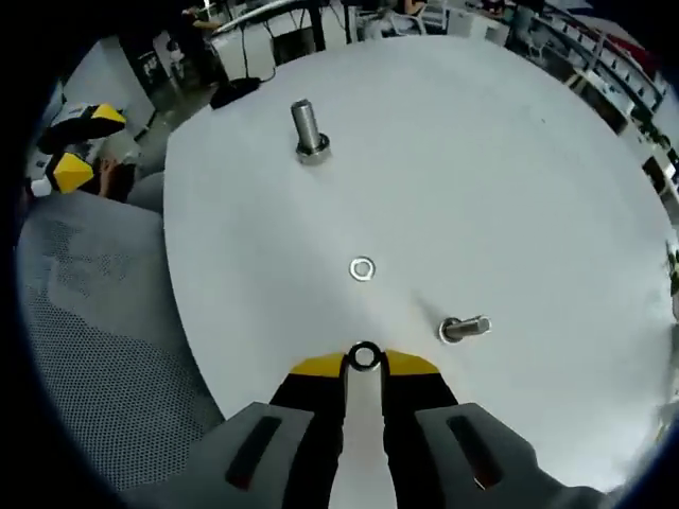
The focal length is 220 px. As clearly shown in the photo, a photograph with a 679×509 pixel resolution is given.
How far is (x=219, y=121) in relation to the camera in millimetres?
290

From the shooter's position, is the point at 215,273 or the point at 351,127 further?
the point at 351,127

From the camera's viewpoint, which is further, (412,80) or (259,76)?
(259,76)

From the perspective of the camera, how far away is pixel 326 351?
0.15m

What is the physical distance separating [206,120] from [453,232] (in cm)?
45.8

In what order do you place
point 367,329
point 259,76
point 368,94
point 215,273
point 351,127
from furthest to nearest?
point 259,76
point 368,94
point 351,127
point 215,273
point 367,329

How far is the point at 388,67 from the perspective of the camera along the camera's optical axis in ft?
1.00

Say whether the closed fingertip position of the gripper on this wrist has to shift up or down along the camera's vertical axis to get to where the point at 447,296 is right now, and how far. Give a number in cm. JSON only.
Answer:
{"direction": "up", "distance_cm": 2.4}

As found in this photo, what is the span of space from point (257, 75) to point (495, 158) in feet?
1.67

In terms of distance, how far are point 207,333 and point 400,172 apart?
233 millimetres

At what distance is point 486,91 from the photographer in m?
0.26

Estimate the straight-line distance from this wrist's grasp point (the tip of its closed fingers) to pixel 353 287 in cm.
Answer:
4.9

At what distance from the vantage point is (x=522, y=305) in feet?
0.47

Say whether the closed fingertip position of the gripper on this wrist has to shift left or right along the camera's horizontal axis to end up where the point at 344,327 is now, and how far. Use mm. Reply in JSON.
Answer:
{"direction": "left", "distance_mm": 19}

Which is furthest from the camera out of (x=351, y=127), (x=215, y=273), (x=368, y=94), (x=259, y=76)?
(x=259, y=76)

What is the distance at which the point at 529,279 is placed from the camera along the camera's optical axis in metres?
0.15

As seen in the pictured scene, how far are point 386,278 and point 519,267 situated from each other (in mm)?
118

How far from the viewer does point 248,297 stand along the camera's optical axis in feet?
0.55

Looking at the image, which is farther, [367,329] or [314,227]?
[314,227]

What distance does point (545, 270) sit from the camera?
0.15 meters

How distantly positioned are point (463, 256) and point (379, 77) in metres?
0.32

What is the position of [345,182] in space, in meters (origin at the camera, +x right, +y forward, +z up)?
(-0.008, 0.201, 0.066)

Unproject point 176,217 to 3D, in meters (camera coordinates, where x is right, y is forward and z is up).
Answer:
(-0.225, 0.215, 0.046)

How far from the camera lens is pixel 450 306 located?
15.1 cm

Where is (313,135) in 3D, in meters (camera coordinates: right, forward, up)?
(-0.038, 0.187, 0.112)

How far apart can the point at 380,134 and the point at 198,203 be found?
0.23 metres

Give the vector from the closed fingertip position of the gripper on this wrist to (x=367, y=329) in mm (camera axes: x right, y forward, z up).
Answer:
(-2, 24, 2)
